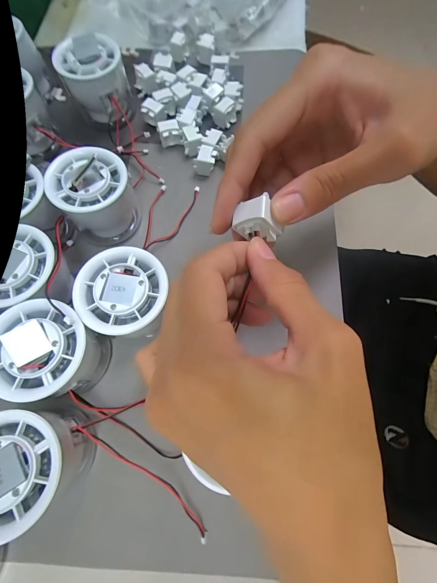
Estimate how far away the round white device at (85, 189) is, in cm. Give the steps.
Opposite edges: (94, 147), (94, 240)
Physical size: about 7.6 cm
Size in pixels = 240 - 147 = 93 px
Focal length: about 270 px
Depth = focal length * physical size / size in pixels = 270 * 7.6 / 93 = 22.1 cm
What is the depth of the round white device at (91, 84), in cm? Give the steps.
Opposite edges: (80, 34), (104, 125)
Physical size: about 8.9 cm
Size in pixels = sqrt((104 - 80)^2 + (125 - 34)^2) = 94 px
Depth = focal length * physical size / size in pixels = 270 * 8.9 / 94 = 25.6 cm
